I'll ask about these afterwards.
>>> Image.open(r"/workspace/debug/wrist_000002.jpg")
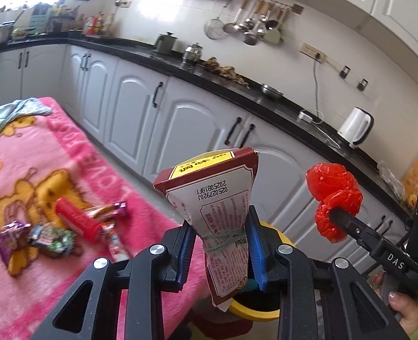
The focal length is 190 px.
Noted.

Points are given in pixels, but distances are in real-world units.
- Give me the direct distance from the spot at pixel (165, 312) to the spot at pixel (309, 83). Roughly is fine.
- Approximately 50 inches.
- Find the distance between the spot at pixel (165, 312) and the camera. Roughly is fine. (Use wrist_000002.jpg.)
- About 8 inches.
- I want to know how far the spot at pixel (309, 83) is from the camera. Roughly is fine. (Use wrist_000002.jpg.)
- About 38 inches.
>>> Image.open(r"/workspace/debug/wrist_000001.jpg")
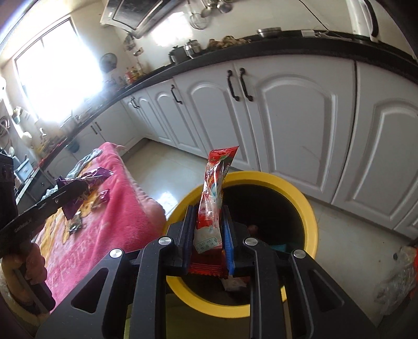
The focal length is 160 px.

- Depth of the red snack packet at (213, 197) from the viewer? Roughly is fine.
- 4 inches, roughly.
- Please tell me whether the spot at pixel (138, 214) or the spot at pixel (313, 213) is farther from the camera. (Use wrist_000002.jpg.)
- That would be the spot at pixel (313, 213).
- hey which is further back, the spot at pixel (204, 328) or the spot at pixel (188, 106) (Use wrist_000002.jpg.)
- The farther one is the spot at pixel (188, 106).
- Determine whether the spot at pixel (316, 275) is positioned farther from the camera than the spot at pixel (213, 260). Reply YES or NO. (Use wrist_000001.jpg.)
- NO.
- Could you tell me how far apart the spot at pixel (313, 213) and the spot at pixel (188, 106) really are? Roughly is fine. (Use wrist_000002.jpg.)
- It's about 28 inches.
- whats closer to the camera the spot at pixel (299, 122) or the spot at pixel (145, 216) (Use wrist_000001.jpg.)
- The spot at pixel (145, 216) is closer.
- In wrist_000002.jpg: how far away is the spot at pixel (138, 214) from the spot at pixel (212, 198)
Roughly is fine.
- That's roughly 10 inches.
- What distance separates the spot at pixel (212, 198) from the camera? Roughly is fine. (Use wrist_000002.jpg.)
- Maybe 4 inches.
